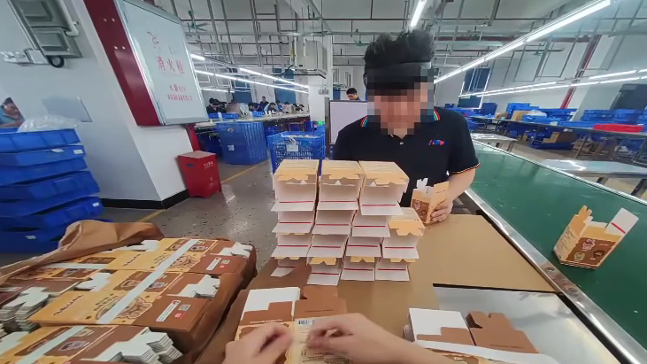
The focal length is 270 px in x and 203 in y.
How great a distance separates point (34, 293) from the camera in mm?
471

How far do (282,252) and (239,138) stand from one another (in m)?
4.007

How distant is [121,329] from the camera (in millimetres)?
372

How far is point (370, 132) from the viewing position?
3.272 ft

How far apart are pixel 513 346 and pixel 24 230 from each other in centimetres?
289.0

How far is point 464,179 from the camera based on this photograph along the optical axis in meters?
0.958

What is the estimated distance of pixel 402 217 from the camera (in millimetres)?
560

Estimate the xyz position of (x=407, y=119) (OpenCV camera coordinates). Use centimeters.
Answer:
(25.3, -23.8, 87.5)

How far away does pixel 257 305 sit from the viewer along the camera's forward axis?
364 mm

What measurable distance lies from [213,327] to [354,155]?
2.613ft

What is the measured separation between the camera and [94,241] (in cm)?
61.0

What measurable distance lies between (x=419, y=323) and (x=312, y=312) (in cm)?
14.7

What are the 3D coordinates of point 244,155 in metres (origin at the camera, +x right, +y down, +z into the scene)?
(-1.088, -0.446, 4.204)

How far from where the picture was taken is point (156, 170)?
2.531 metres

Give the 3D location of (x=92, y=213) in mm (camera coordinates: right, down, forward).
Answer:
(-1734, 332, 2215)

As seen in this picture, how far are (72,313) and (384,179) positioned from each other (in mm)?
562

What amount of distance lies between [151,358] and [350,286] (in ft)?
1.091

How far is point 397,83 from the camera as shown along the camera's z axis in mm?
860
